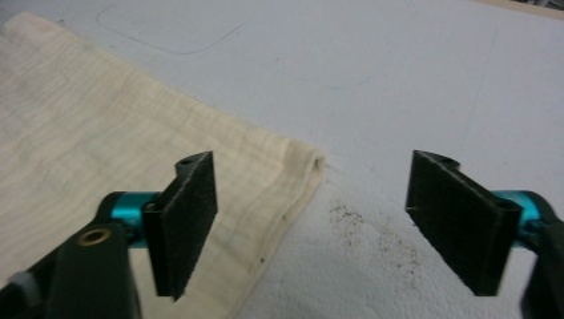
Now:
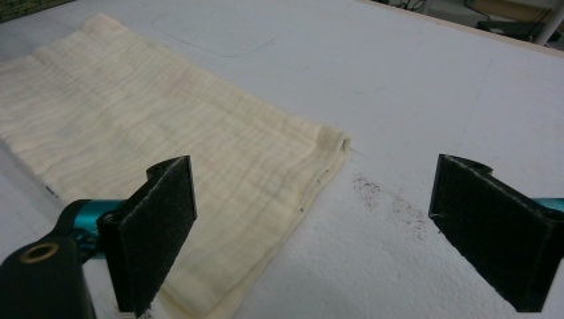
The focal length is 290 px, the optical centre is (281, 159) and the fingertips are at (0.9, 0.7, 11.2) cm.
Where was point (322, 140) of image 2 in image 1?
[290, 161]
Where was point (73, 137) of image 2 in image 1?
out of view
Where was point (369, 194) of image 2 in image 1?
[349, 228]
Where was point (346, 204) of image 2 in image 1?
[320, 244]
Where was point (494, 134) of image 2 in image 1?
[502, 132]
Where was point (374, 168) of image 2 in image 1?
[356, 190]
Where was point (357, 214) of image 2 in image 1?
[333, 258]
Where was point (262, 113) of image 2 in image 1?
[216, 129]
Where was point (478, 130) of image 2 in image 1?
[483, 128]
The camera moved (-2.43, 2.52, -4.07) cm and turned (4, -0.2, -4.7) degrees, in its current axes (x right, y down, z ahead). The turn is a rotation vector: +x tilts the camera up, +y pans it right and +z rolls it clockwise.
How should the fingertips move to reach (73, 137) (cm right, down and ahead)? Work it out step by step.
Match in image 1: out of view, so can't triangulate
Depth by eye: about 20.7 cm
Right of the camera: about -15.0 cm
Down from the camera: about -1.5 cm
Offset = (right, down, depth) - fingertips = (-15.0, -1.5, 20.7) - (0.9, 0.7, 11.2) = (-15.9, -2.2, 9.5) cm
Between the fingers? no
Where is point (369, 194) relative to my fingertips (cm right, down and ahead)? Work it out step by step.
Match in image 1: (349, 228)
Lens distortion: small
Corrected for the turn = (349, 228) rotated by (-4, 0.2, 4.7) degrees = (345, 255)
Parallax in y = 255 - 194 = 61 px
Pixels from centre = 255 - 159 = 96 px
Depth = (focal length * move down - pixels from centre * move ahead) / parallax = (290 * 2.52 - 96 * (-4.07)) / 61 = (730.8 - (-390.72)) / 61 = 1121.52 / 61 = 18.4 cm
Right of the camera = (x - centre x) * depth / focal length = (369 - 281) * 18.4 / 290 = 5.6 cm
Down from the camera = (y - centre y) * depth / focal length = (194 - 159) * 18.4 / 290 = 2.2 cm
Offset = (right, down, depth) - fingertips = (5.6, 2.2, 18.4) - (0.9, 0.7, 11.2) = (4.7, 1.5, 7.2) cm
Between the fingers? no
